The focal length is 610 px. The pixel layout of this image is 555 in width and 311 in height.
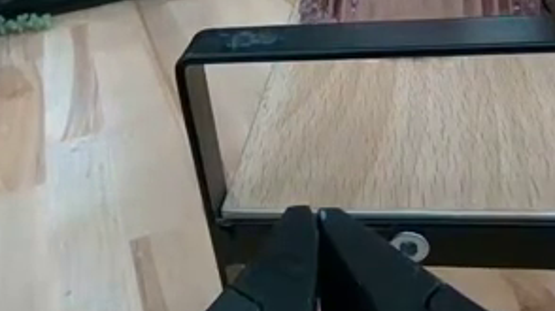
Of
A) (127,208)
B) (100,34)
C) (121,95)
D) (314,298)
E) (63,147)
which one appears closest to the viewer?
(314,298)

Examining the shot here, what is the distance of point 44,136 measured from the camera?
44.6 centimetres

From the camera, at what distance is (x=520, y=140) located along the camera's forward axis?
118 millimetres

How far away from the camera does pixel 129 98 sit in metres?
0.481

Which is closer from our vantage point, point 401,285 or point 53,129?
point 401,285

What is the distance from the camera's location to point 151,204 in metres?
0.364

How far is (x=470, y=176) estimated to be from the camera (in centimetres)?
11.5

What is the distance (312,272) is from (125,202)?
11.95 inches

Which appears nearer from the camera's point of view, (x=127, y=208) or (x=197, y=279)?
(x=197, y=279)

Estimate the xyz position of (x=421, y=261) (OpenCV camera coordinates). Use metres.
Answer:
(0.027, 0.020, 0.116)

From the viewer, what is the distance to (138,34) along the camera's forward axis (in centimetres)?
59.8

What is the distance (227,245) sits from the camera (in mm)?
118

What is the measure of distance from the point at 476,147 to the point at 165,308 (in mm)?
213

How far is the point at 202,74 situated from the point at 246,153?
0.102ft

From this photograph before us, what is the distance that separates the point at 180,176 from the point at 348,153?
273 millimetres

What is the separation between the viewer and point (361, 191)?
118mm

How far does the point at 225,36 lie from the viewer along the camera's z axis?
0.102m

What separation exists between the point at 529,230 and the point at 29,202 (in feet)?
1.103

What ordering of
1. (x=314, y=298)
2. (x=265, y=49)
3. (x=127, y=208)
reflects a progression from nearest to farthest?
(x=314, y=298) → (x=265, y=49) → (x=127, y=208)

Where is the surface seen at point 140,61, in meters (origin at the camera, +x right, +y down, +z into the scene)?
(-0.123, -0.085, 0.544)

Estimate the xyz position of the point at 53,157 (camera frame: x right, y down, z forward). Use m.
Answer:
(-0.155, 0.001, 0.419)

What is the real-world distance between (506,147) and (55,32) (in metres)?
0.594

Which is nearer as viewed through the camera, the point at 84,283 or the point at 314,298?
the point at 314,298
